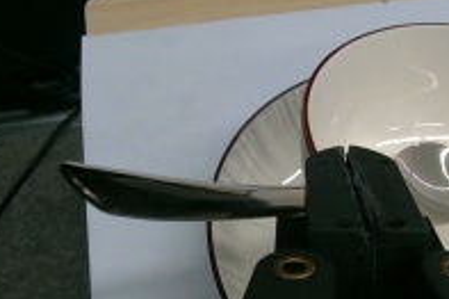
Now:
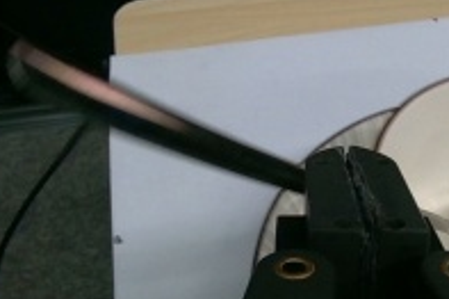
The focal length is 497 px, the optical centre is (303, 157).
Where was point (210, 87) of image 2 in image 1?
[176, 62]
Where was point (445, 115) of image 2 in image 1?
[375, 61]
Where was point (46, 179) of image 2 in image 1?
[21, 184]
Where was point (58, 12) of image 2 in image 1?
[29, 18]
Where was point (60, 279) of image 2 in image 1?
[37, 282]
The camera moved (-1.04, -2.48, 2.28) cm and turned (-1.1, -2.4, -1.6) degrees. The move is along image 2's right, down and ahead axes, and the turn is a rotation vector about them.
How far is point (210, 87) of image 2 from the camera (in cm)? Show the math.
In image 1: (176, 62)
Lens distortion: small
Without the rotation = (176, 62) rotated by (1.1, 2.4, 1.6) degrees = (200, 50)
Shift in y = 50 - 87 = -37 px
Pixels from centre = 50 - 157 = -107 px
Depth = (focal length · move down - pixels from centre · move ahead) / shift = (497 · (-2.48) - (-107) · 2.28) / (-37) = (-1232.56 - (-243.96)) / (-37) = -988.6 / (-37) = 26.7 cm
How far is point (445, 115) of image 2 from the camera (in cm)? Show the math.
In image 1: (375, 61)
Lens distortion: small
Without the rotation = (375, 61) rotated by (1.1, 2.4, 1.6) degrees = (400, 53)
Shift in y = 53 - 115 = -62 px
Pixels from centre = 53 - 157 = -104 px
Depth = (focal length · move down - pixels from centre · move ahead) / shift = (497 · (-2.48) - (-104) · 2.28) / (-62) = (-1232.56 - (-237.12)) / (-62) = -995.44 / (-62) = 16.1 cm
